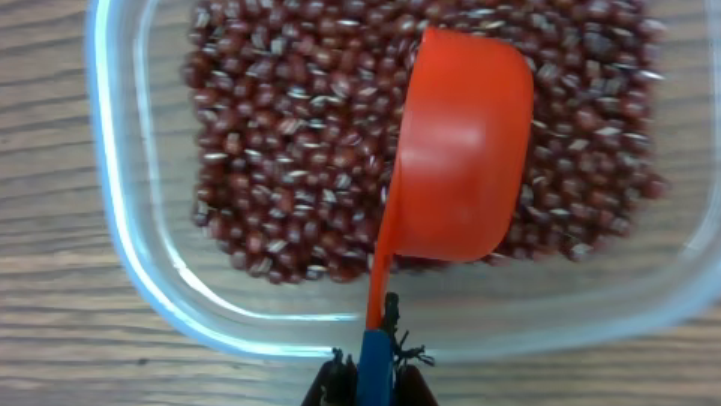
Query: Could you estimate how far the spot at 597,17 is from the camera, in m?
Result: 0.137 m
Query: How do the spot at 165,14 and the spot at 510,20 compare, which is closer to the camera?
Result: The spot at 510,20
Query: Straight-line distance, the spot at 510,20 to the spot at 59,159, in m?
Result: 0.173 m
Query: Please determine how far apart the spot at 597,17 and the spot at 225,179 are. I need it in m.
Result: 0.118 m
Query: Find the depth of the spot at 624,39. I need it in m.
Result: 0.136 m
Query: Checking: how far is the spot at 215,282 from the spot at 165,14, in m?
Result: 0.104 m
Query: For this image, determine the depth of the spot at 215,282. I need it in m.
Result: 0.194 m
